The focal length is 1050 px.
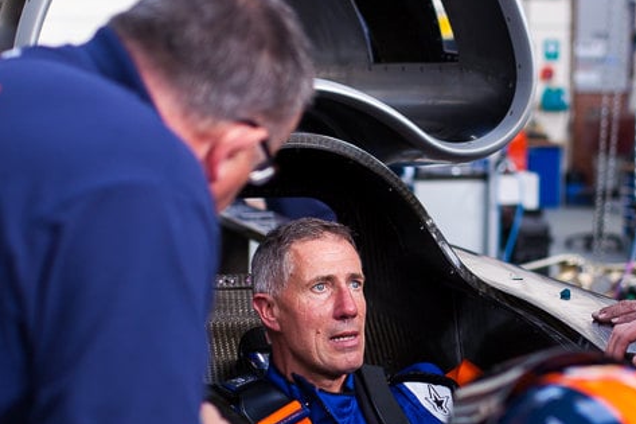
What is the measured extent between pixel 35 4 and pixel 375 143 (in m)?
1.14

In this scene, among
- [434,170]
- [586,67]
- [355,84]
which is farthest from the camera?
[586,67]

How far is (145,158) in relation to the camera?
3.90ft

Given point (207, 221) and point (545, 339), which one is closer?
point (207, 221)

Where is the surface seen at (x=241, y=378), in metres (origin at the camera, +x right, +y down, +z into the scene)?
(-0.19, 0.42, 2.65)

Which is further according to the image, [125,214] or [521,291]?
[521,291]

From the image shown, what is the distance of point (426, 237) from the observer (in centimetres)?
303

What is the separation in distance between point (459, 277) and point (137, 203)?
6.33ft

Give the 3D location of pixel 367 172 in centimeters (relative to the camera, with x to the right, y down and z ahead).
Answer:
(15, -11, 305)

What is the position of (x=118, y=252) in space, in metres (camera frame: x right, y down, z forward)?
(-0.21, 0.04, 1.15)

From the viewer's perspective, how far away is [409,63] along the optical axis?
347 cm

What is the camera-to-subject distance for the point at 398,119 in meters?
2.93

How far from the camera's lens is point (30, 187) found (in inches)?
46.2

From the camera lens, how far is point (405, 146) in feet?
10.1

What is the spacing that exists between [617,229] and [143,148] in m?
10.4

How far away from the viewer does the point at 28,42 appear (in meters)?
2.34

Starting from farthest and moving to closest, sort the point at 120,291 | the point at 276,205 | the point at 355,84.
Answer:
the point at 276,205
the point at 355,84
the point at 120,291

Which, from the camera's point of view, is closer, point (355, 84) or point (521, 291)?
point (521, 291)

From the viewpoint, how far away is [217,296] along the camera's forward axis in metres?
3.22

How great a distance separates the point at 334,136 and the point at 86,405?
206cm

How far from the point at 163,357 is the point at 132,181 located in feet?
0.64

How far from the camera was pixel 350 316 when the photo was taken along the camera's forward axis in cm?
267

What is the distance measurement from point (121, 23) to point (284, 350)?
1494mm
